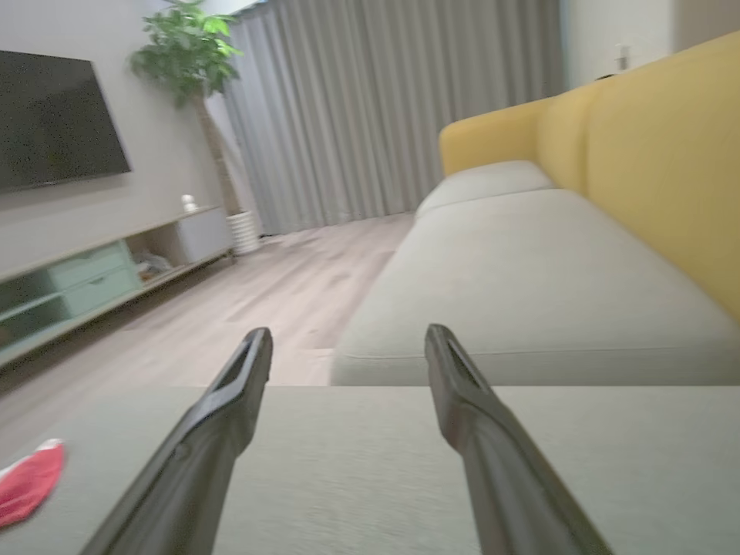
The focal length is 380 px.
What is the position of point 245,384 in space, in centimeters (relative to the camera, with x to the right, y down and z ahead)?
(-2.9, 2.5, 8.6)

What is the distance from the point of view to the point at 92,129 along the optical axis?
2348mm

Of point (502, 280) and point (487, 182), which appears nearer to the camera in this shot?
point (502, 280)

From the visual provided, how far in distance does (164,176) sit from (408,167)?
2.10 meters

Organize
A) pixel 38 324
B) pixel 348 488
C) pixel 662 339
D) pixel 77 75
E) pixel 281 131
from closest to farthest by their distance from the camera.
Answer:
pixel 348 488
pixel 662 339
pixel 38 324
pixel 77 75
pixel 281 131

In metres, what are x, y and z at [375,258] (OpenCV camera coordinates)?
(0.028, -0.113, 2.391)

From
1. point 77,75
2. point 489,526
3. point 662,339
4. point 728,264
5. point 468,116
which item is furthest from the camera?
point 468,116

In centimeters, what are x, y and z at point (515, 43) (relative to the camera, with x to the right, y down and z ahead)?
(112.8, -182.2, 316.1)

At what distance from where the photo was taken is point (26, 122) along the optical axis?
6.500 ft

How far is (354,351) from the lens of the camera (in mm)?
596

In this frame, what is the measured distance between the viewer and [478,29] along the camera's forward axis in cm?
319.2

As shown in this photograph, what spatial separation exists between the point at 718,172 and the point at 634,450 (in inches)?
20.08

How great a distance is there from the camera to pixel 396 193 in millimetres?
3768

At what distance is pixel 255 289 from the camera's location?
232.2 cm

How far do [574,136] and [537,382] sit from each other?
4.241ft

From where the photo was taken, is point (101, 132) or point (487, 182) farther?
point (101, 132)

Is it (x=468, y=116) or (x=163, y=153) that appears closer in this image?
(x=163, y=153)

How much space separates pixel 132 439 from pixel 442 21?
3.70 m

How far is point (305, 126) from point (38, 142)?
2.24m

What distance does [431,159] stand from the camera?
3.59 m

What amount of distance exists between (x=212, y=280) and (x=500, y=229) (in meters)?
2.41

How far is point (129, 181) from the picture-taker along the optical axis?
8.723ft

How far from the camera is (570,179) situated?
5.054ft
